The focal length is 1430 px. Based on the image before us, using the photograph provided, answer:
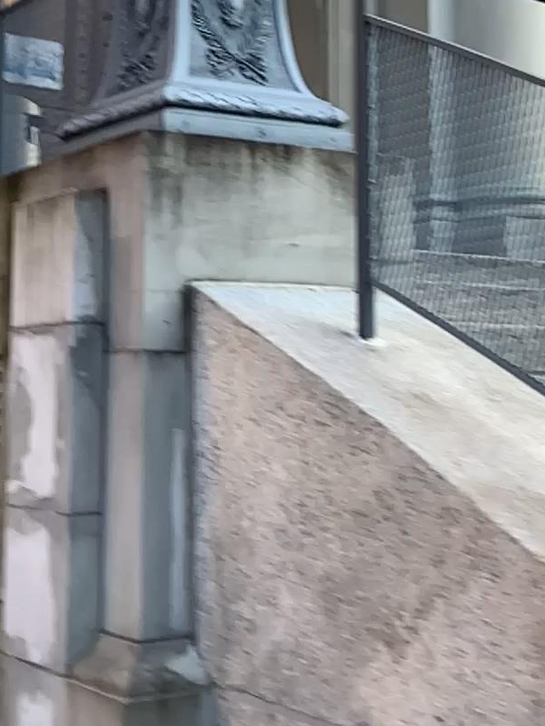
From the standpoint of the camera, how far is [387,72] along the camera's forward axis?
3381 mm

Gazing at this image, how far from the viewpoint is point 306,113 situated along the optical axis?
148 inches

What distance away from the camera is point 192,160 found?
367 cm

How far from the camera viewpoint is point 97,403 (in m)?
3.59

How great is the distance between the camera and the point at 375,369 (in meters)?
3.21

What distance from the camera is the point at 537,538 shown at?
265 centimetres

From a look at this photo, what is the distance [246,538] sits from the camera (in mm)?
3347

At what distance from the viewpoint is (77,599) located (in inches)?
141

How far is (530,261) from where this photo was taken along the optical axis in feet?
9.91
